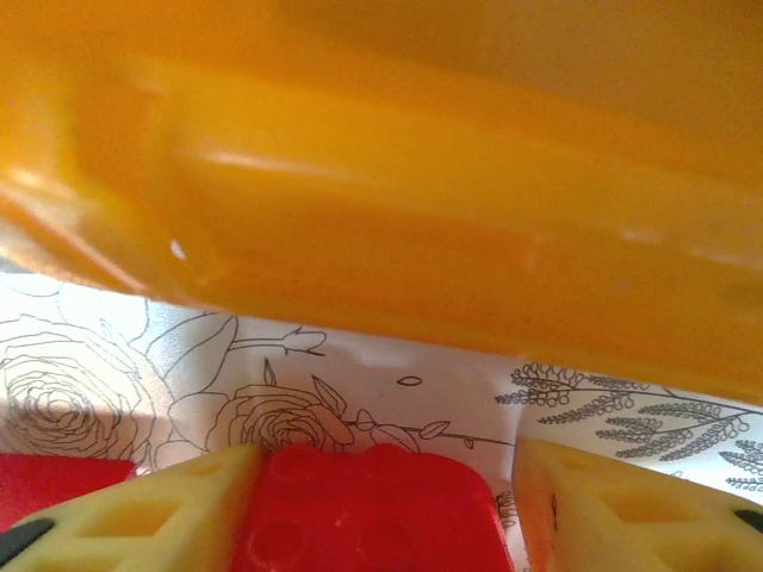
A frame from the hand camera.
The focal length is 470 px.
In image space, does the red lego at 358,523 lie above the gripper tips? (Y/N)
N

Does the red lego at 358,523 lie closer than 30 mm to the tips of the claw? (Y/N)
Y

